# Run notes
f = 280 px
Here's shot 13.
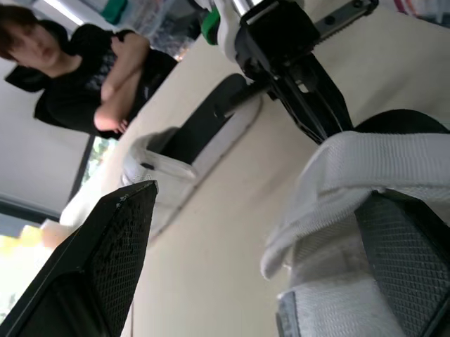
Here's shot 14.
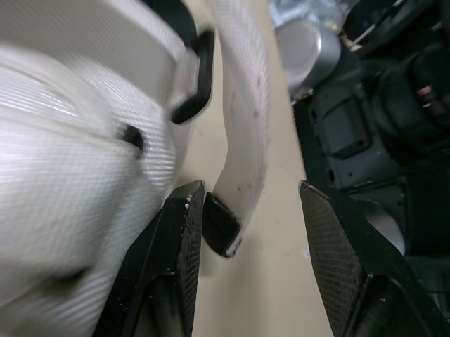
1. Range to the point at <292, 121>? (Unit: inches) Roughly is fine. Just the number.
6
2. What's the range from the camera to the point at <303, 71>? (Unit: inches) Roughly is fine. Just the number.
12
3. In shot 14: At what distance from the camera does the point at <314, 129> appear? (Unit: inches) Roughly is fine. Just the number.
13
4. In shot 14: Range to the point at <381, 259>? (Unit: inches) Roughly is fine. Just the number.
2
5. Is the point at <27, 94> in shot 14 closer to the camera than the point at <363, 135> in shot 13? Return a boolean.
True
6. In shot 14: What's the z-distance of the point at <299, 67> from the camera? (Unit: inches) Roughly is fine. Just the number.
12
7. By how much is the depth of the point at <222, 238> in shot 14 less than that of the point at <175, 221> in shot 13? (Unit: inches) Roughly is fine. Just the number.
8
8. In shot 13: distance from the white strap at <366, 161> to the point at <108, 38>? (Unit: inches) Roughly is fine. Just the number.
42
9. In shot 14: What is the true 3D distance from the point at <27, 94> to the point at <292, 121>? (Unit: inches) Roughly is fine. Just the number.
5
